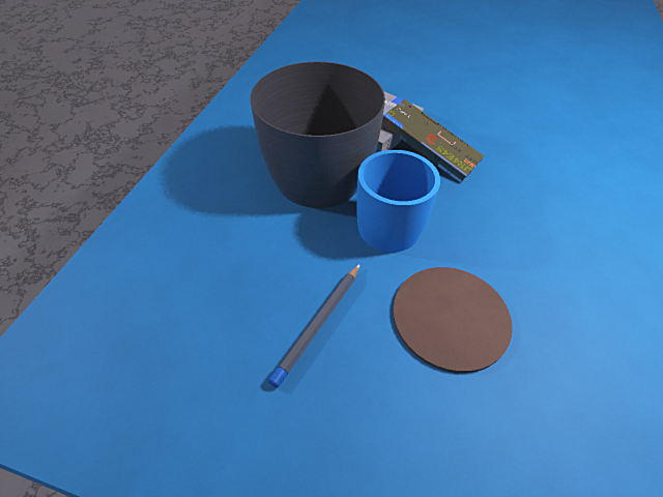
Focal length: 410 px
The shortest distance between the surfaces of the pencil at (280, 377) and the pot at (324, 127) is 7.0 cm.
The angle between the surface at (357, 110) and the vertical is 6°.
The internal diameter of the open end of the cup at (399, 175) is 5.7 cm.
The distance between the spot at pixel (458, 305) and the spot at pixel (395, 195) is 11.8 cm.
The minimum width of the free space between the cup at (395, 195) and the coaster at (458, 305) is 2.6 cm.
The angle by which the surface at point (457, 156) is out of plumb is 76°.
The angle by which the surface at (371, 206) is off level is 89°.
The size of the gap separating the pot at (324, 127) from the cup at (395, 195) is 0.6 cm.
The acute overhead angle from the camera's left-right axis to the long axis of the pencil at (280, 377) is 58°.
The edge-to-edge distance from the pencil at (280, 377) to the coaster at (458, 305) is 3.5 cm.
